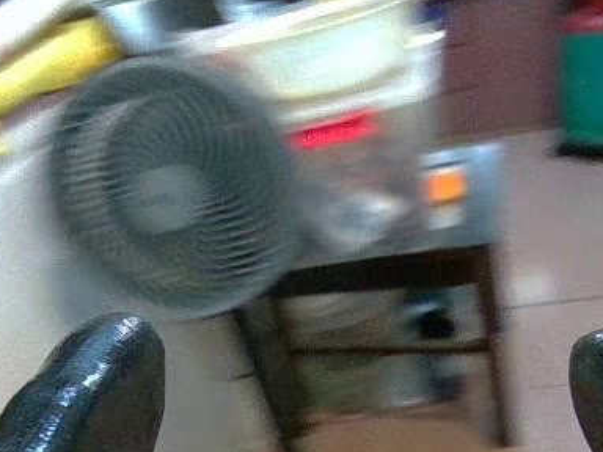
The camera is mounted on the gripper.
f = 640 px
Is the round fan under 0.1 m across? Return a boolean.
False
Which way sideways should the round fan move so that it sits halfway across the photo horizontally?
Right.
